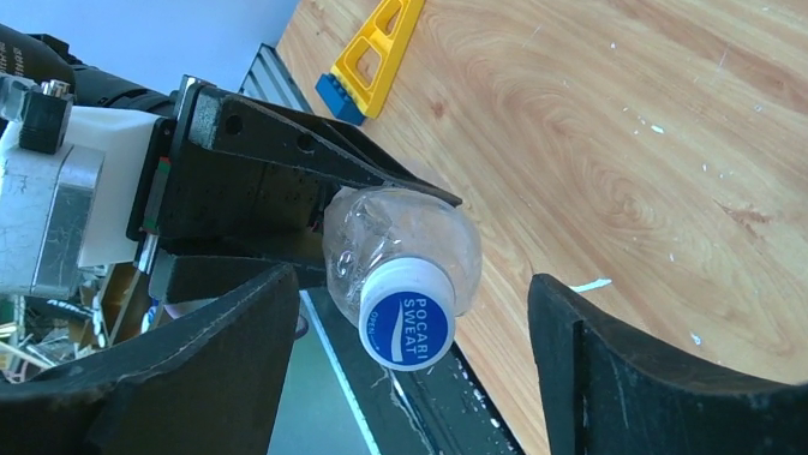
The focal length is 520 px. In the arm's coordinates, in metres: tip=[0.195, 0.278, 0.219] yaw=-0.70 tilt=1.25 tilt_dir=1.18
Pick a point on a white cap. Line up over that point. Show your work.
White cap: pixel (406, 305)
Spot straight below the gripper: (428, 280)
Error right in the picture ≈ -0.006 m
Error up in the picture ≈ -0.007 m
Picture right, in the arm's axes = (cos(yaw), sin(yaw)) = (cos(-0.70), sin(-0.70)) = (0.765, -0.644)
Picture up, in the arm's axes = (-sin(yaw), cos(yaw)) = (0.644, 0.765)
Move = error right · picture right + error up · picture up = -0.006 · (0.765, -0.644) + (-0.007) · (0.644, 0.765) = (-0.009, -0.001) m
Goal = tip + move = (0.195, 0.278) + (-0.009, -0.001) = (0.186, 0.277) m
Distance to move = √((-0.009)² + (-0.001)²) = 0.009 m
Lined up before moving (within 0.02 m)? 0.009 < 0.02, so yes
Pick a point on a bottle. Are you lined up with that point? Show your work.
Bottle: pixel (404, 257)
Spot straight below the gripper: (428, 280)
Error right in the picture ≈ -0.017 m
Error up in the picture ≈ 0.009 m
Picture right, in the arm's axes = (cos(yaw), sin(yaw)) = (cos(-0.70), sin(-0.70)) = (0.765, -0.644)
Picture up, in the arm's axes = (-sin(yaw), cos(yaw)) = (0.644, 0.765)
Move = error right · picture right + error up · picture up = -0.017 · (0.765, -0.644) + 0.009 · (0.644, 0.765) = (-0.007, 0.018) m
Goal = tip + move = (0.195, 0.278) + (-0.007, 0.018) = (0.188, 0.296) m
Distance to move = √((-0.007)² + 0.018²) = 0.019 m
Lined up (within 0.02 m)? 0.019 < 0.02, so yes
